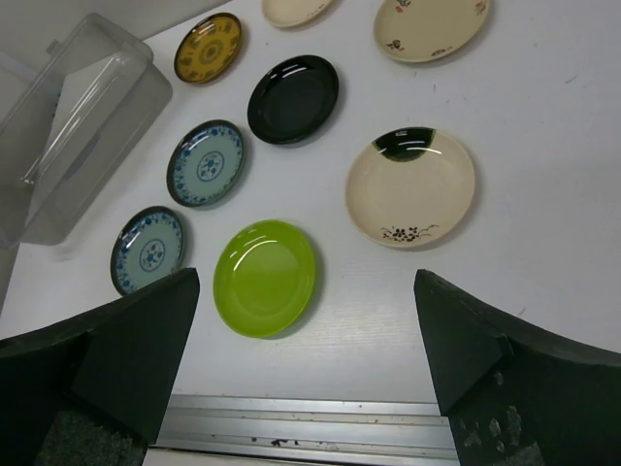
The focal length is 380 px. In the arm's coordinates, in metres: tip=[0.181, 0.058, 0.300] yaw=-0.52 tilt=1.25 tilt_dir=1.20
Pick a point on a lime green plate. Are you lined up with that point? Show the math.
Lime green plate: at (264, 277)
Where the gripper would land if lowered vertically: (434, 335)
Offset right in the picture ~ -0.207 m
Offset up in the picture ~ 0.080 m
Picture right, in the arm's axes = (cos(yaw), sin(yaw)) = (cos(-0.52), sin(-0.52)) = (0.868, -0.497)
Picture up, in the arm's axes = (-sin(yaw), cos(yaw)) = (0.497, 0.868)
Move = offset right * picture right + offset up * picture up = -0.207 * (0.868, -0.497) + 0.080 * (0.497, 0.868) = (-0.140, 0.172) m
Target = tip + move = (0.181, 0.058) + (-0.140, 0.172) = (0.041, 0.230) m
Distance to move = sqrt((-0.140)**2 + 0.172**2) = 0.222 m
Lined up (within 0.02 m)? 0.222 >= 0.02, so no
